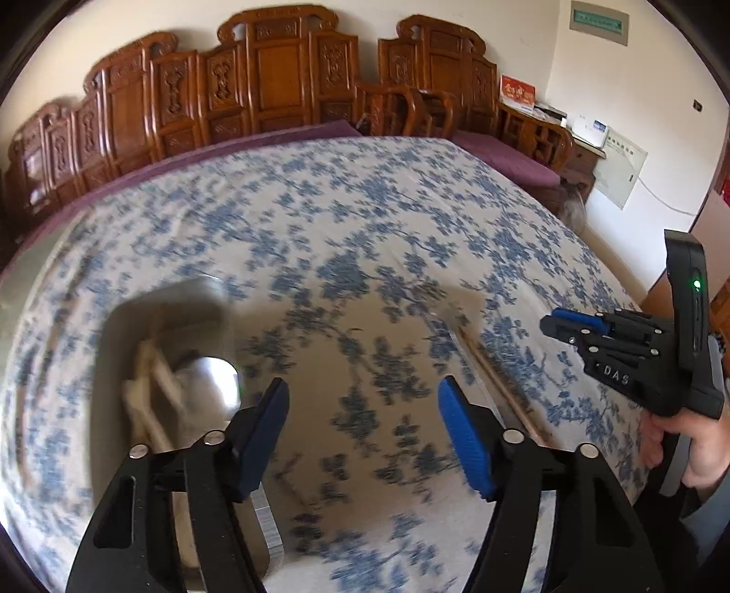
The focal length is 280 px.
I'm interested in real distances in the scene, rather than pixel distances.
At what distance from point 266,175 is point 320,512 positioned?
18.77 inches

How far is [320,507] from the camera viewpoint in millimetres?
144

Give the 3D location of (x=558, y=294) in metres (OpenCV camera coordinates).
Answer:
(0.236, -0.020, 0.283)

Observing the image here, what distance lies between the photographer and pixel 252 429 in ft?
0.260

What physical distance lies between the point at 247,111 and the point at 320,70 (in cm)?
35.8

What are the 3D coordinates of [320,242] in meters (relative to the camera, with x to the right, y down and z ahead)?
(-0.050, -0.076, 0.306)

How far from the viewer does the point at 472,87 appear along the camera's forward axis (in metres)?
1.060

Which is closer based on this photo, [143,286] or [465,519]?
[465,519]

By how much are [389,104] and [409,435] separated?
94.7 cm

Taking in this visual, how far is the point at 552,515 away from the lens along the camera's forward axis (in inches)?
5.20

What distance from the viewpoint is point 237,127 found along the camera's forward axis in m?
0.915

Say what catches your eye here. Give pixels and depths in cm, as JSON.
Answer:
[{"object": "box", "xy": [151, 365], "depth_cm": 16.7}, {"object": "spoon bowl", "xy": [214, 383], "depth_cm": 16.0}]

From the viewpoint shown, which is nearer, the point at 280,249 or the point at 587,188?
the point at 280,249

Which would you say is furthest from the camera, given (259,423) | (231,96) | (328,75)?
(328,75)

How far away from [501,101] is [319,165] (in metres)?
1.455

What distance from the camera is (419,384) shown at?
20.5 centimetres

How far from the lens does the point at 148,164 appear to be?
839mm

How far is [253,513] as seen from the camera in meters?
0.136
